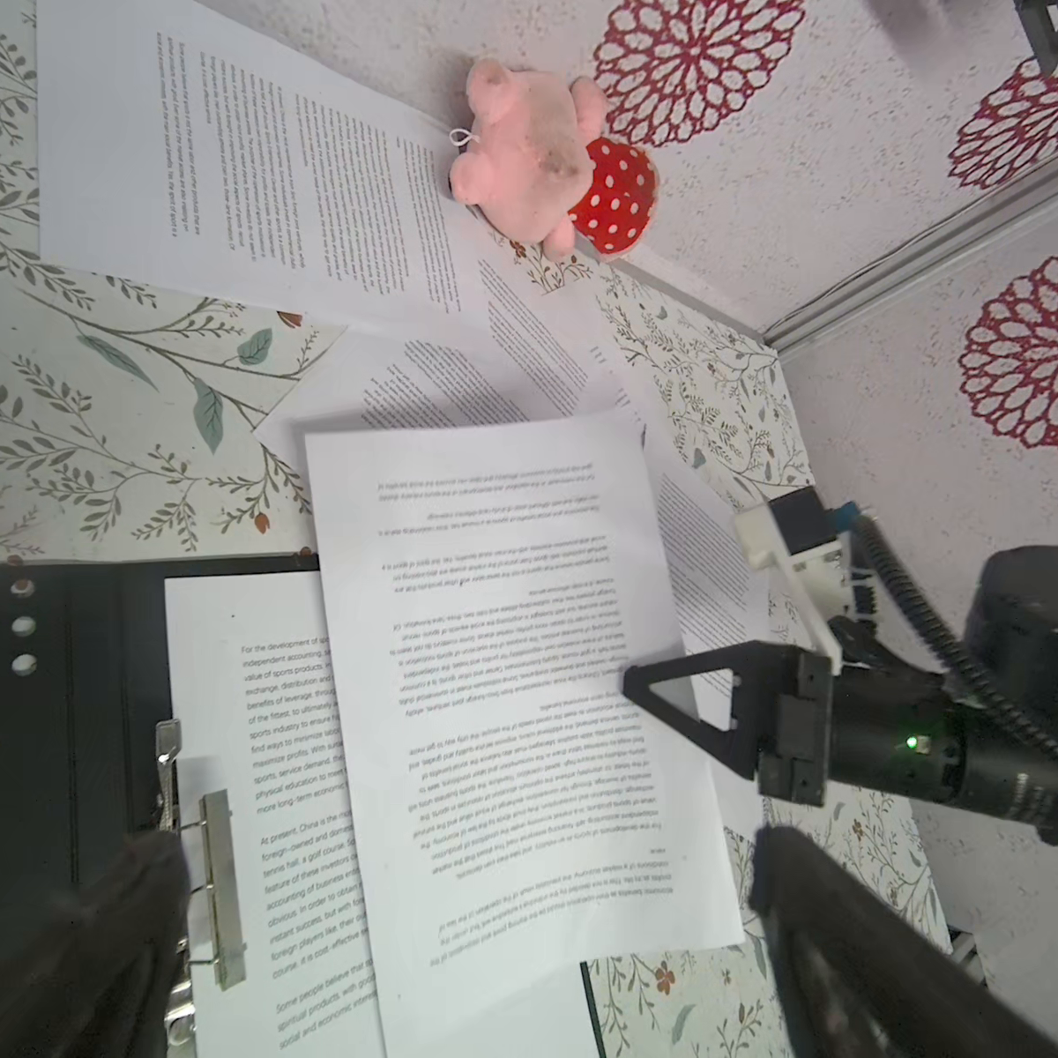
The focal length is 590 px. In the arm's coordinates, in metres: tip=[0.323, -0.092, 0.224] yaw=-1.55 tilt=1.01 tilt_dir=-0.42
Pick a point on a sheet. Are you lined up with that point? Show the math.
Sheet: pixel (540, 835)
Going straight down, the gripper lands at: (188, 824)
Gap right in the picture ≈ 0.187 m
Gap up in the picture ≈ -0.010 m
Picture right, in the arm's axes = (cos(yaw), sin(yaw)) = (cos(-1.55), sin(-1.55)) = (0.021, -1.000)
Picture up, in the arm's axes = (-sin(yaw), cos(yaw)) = (1.000, 0.021)
Move = gap right × picture right + gap up × picture up = 0.187 × (0.021, -1.000) + (-0.010) × (1.000, 0.021) = (-0.006, -0.187) m
Target = tip + move = (0.323, -0.092) + (-0.006, -0.187) = (0.317, -0.279) m
Distance to move = √((-0.006)² + (-0.187)²) = 0.187 m
Lined up (within 0.02 m)? 0.187 ≥ 0.02, so no
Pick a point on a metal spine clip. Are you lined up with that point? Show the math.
Metal spine clip: pixel (227, 964)
Going straight down, the gripper lands at: (188, 824)
Gap right in the picture ≈ 0.019 m
Gap up in the picture ≈ -0.047 m
Picture right, in the arm's axes = (cos(yaw), sin(yaw)) = (cos(-1.55), sin(-1.55)) = (0.021, -1.000)
Picture up, in the arm's axes = (-sin(yaw), cos(yaw)) = (1.000, 0.021)
Move = gap right × picture right + gap up × picture up = 0.019 × (0.021, -1.000) + (-0.047) × (1.000, 0.021) = (-0.047, -0.020) m
Target = tip + move = (0.323, -0.092) + (-0.047, -0.020) = (0.276, -0.112) m
Distance to move = √((-0.047)² + (-0.020)²) = 0.051 m
Lined up (within 0.02 m)? 0.051 ≥ 0.02, so no
